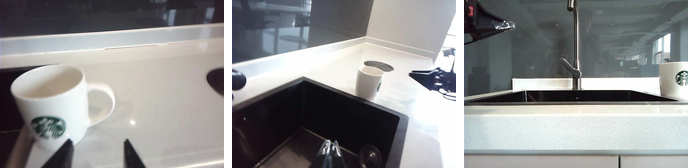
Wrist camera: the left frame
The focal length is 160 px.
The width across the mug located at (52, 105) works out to 9.3 centimeters.
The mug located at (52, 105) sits 16.7 centimeters from the camera.
